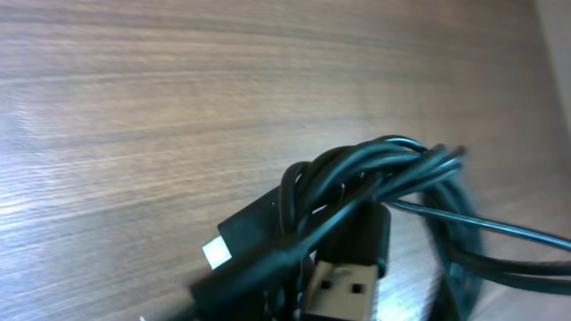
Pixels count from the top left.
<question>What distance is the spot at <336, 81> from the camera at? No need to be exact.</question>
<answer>35 cm</answer>
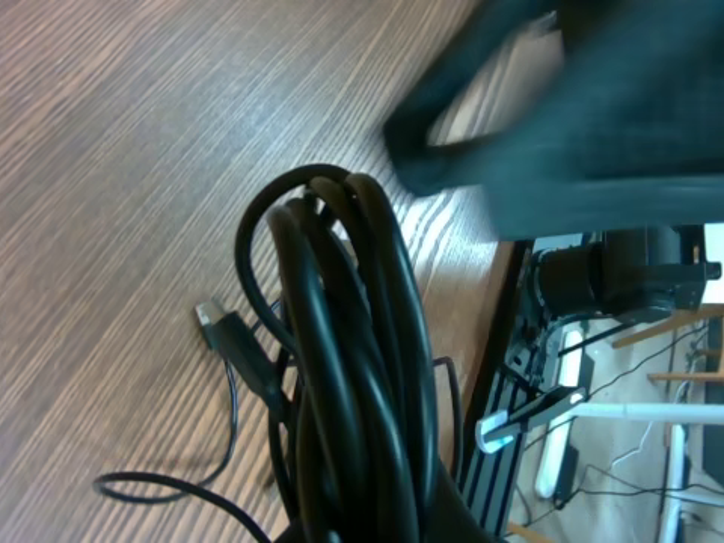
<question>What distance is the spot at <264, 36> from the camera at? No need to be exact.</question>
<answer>36 cm</answer>
